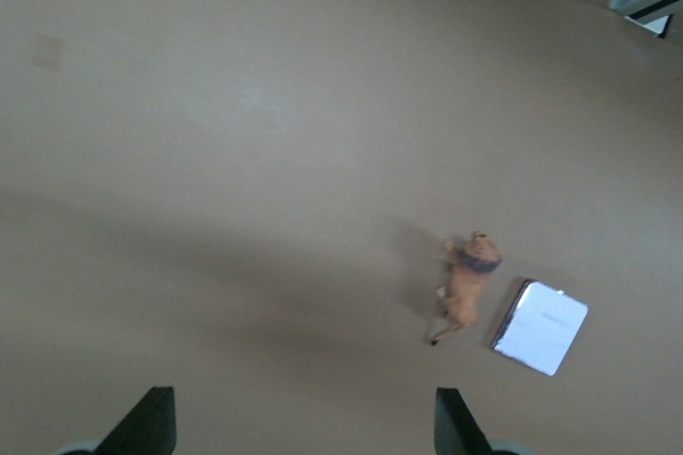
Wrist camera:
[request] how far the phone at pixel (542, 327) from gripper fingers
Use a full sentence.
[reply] The gap from the gripper tips to the phone at pixel (542, 327) is around 38.4 centimetres.
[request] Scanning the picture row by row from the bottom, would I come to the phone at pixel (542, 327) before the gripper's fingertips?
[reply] No.
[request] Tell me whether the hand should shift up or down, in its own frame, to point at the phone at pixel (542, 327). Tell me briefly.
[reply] Move the gripper down.
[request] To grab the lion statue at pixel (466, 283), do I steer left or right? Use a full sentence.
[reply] Horizontally, the lion statue at pixel (466, 283) is offset from the gripper to the right.
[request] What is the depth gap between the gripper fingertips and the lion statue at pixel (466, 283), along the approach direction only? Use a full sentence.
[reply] Along the gripper's pointing direction, the lion statue at pixel (466, 283) lies ahead of the fingertips by 25.2 centimetres.
